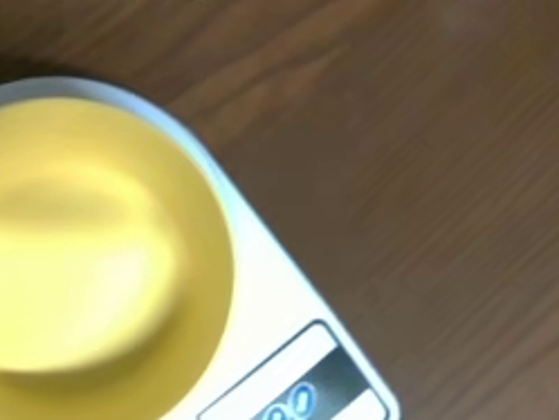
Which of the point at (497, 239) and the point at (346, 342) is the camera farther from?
The point at (497, 239)

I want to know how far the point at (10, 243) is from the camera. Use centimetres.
26.9 cm

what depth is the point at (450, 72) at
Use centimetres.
37.7 cm

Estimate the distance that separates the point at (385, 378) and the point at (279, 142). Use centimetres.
12.0 cm

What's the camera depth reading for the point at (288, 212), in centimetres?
34.4 cm

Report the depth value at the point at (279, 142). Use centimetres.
35.1 cm

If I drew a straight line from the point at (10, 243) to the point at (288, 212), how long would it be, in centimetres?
13.1 cm

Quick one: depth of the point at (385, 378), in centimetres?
33.8 cm

